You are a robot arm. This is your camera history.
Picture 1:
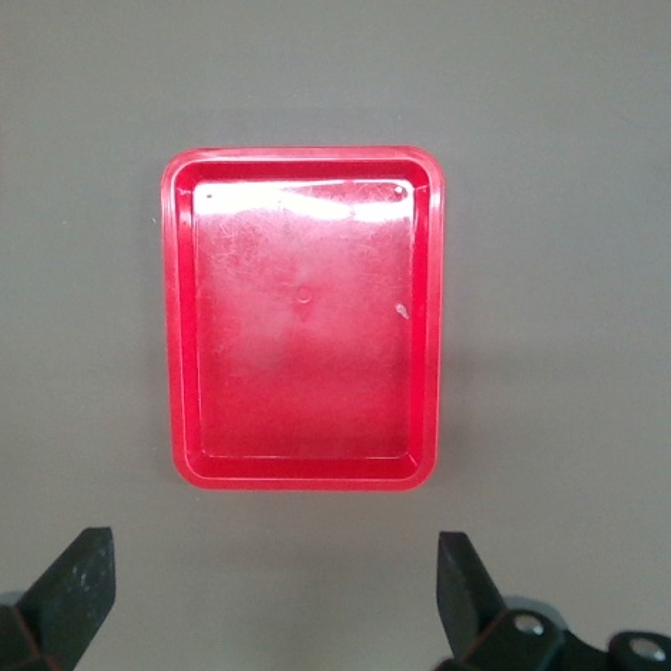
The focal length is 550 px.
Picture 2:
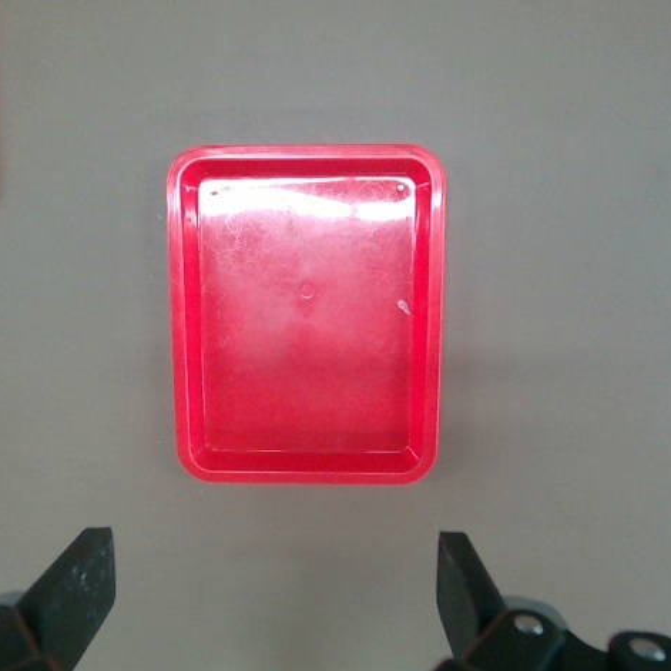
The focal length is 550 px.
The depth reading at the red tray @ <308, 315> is 56 centimetres.
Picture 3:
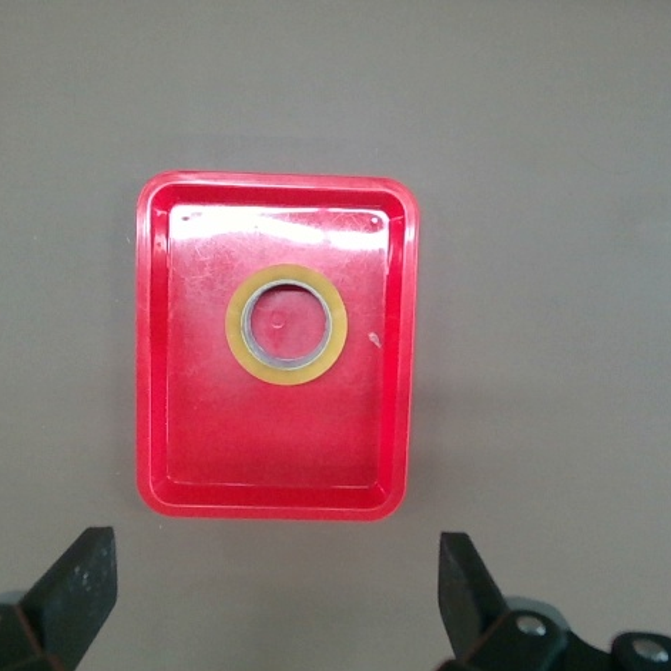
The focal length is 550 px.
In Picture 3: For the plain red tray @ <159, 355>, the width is 26 centimetres.
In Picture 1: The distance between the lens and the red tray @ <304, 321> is 56 centimetres.
